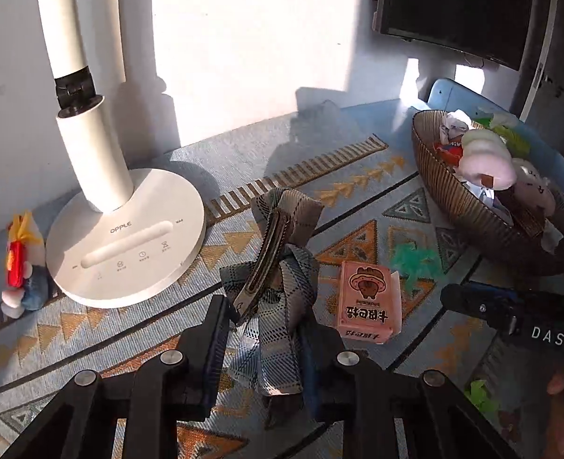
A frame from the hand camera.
* **the point at <221, 99> vs the point at <376, 334> depth delta (cm):** 14.0
* **the point at <305, 27> depth estimate (cm):** 31.5
* **deeper object, the point at <99, 122> vs the point at <236, 136>:** point at <236, 136>
* **the point at <163, 304> observed depth (cm):** 20.1
* **distance from camera to the point at <99, 127> (cm):** 18.4
* **line length the point at <221, 99> to the point at <99, 127> (cm):** 17.5
